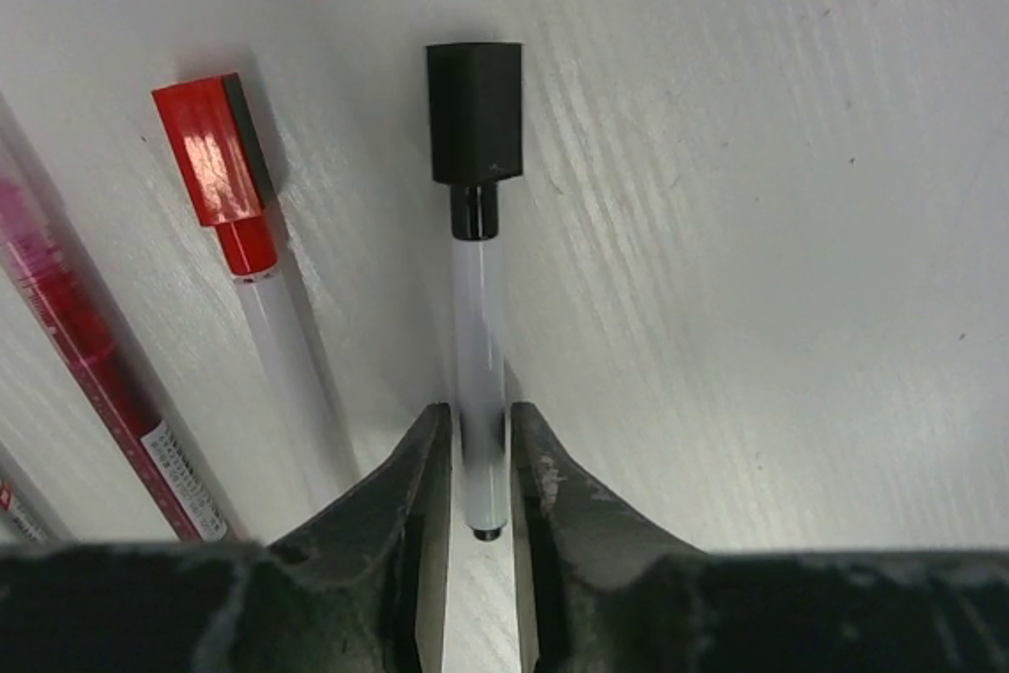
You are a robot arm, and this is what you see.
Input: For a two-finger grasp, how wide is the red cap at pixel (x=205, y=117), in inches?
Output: 0.5 inches
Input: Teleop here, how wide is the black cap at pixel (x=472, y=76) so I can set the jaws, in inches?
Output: 0.6 inches
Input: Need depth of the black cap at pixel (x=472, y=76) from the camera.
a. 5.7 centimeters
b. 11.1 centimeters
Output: b.
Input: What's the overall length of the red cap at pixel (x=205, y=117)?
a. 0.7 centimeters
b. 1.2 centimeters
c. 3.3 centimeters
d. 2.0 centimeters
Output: c.
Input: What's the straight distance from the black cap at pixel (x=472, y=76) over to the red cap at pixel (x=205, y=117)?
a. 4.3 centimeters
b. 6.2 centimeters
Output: a.
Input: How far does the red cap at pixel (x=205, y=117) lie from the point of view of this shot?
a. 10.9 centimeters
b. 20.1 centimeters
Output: a.
